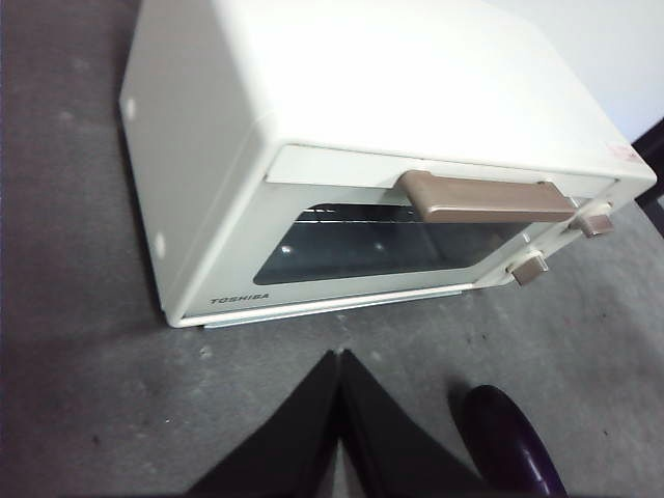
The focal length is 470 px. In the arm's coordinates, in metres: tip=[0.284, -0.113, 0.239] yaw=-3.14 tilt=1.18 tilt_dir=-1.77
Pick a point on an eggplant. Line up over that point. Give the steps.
Eggplant: at (510, 441)
Going straight down, the gripper lands: below the picture
Error right in the picture ≈ 0.228 m
Error up in the picture ≈ 0.085 m
Picture right, in the arm's axes = (cos(yaw), sin(yaw)) = (cos(-3.14), sin(-3.14)) = (-1.000, -0.002)
Picture up, in the arm's axes = (-sin(yaw), cos(yaw)) = (0.002, -1.000)
Move = error right * picture right + error up * picture up = 0.228 * (-1.000, -0.002) + 0.085 * (0.002, -1.000) = (-0.228, -0.085) m
Goal = tip + move = (0.284, -0.113) + (-0.228, -0.085) = (0.056, -0.198) m
Distance to move = sqrt((-0.228)^2 + (-0.085)^2) = 0.243 m
Lined up to begin with (within 0.02 m)? 0.243 >= 0.02, so no
